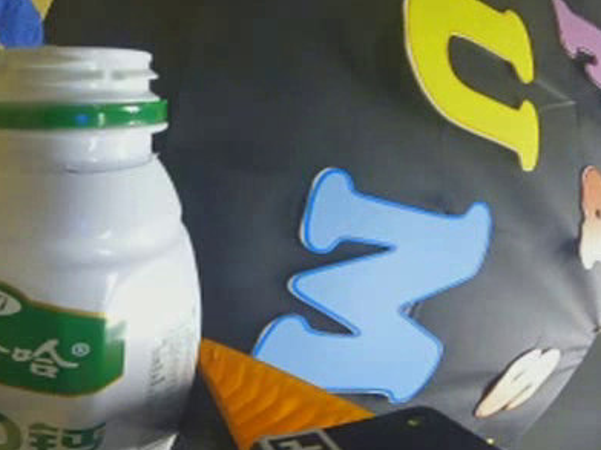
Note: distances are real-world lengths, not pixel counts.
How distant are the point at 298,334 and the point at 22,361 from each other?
0.52 metres

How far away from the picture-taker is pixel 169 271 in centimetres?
9.2

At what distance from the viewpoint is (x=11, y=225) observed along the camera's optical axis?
69 millimetres

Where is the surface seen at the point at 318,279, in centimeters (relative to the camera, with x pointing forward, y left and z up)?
(58.5, -2.7, -7.5)

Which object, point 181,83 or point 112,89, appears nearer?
point 112,89

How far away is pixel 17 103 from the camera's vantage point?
0.07m

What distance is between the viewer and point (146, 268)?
85 millimetres

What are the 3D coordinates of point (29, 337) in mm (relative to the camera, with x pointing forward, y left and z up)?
(72, 47, -25)

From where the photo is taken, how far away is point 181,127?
0.48m

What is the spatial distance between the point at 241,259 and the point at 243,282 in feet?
0.10

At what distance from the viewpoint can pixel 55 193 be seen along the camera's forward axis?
0.07 metres

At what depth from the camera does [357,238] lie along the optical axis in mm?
614

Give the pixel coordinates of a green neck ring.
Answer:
[66,117]

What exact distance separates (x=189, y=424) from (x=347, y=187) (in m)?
0.50

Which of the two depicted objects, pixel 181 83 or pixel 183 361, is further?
pixel 181 83

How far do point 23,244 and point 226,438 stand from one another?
6.8cm

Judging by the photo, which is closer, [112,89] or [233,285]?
[112,89]

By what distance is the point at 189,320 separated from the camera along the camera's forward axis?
104 millimetres
